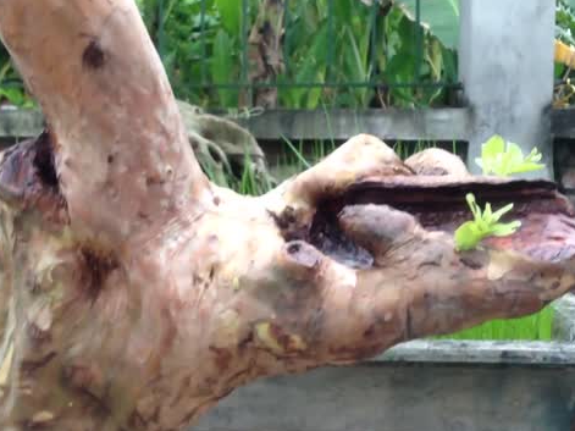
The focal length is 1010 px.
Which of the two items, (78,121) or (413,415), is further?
(413,415)

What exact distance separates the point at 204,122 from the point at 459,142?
68 centimetres

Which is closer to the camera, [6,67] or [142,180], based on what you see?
[142,180]

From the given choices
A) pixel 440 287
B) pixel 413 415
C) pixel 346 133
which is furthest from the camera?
pixel 346 133

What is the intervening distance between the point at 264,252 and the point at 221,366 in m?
0.13

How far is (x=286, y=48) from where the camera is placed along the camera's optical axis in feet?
9.40

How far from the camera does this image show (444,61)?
294 cm

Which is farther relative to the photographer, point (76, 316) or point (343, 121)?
point (343, 121)

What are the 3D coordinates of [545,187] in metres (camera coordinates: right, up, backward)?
(0.23, 0.03, -0.92)

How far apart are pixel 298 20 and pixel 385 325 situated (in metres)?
2.19

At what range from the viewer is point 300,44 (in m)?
3.02

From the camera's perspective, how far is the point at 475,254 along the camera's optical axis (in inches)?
35.7

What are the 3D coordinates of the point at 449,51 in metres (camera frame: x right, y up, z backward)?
(0.47, 0.47, -2.93)

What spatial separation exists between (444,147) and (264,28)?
621 millimetres

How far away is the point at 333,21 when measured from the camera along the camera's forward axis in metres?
2.92

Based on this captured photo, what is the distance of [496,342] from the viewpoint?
1752 mm

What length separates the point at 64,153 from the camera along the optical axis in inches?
39.8

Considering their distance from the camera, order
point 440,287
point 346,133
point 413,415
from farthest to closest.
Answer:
1. point 346,133
2. point 413,415
3. point 440,287

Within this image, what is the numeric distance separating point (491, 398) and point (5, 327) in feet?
3.01

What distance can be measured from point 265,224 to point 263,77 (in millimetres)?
1913

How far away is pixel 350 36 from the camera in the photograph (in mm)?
2930

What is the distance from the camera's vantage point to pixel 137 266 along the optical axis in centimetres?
100

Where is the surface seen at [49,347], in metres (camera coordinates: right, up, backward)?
(-0.25, -0.14, -1.05)
